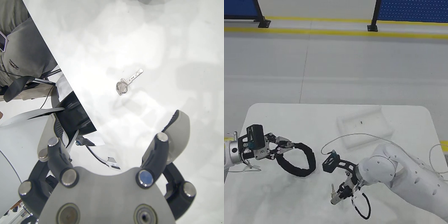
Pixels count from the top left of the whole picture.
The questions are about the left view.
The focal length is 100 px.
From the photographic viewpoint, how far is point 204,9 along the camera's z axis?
10.8 centimetres

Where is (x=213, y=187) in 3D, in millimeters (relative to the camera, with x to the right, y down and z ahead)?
(223, 166, 202)

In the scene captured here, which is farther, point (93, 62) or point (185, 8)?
point (93, 62)

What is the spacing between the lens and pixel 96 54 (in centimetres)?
20.2

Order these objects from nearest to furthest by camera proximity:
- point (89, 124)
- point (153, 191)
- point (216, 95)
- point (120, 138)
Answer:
point (153, 191)
point (216, 95)
point (120, 138)
point (89, 124)

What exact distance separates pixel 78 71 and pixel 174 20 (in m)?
0.207

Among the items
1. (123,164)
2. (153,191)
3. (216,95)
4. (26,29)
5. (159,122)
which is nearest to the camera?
(153,191)

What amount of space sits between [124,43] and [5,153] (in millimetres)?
358

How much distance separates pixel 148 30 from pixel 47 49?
438mm

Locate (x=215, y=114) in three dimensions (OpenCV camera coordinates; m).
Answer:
(0.166, 0.004, 0.152)

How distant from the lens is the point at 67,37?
215 mm

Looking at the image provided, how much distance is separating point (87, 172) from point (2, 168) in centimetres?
29.3

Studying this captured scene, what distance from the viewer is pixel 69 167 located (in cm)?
7.0

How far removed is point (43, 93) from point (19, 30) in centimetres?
45.8

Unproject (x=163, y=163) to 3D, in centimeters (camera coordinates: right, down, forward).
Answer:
(3.5, 3.5, 6.9)

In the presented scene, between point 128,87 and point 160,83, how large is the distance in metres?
0.058

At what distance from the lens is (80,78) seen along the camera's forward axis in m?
0.247

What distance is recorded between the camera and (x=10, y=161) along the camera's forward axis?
0.227 m

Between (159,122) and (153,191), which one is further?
(159,122)

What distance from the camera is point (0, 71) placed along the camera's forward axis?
0.469m

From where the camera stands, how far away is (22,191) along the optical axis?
64mm

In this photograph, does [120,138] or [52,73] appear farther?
[52,73]

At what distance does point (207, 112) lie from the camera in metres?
0.157
